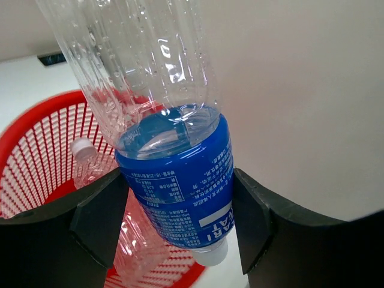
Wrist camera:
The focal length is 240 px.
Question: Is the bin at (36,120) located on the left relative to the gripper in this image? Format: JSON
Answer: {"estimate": true}

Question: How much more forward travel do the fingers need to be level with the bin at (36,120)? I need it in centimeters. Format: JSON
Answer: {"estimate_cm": 9.5}

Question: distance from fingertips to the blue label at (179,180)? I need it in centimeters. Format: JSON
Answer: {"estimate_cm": 4.5}

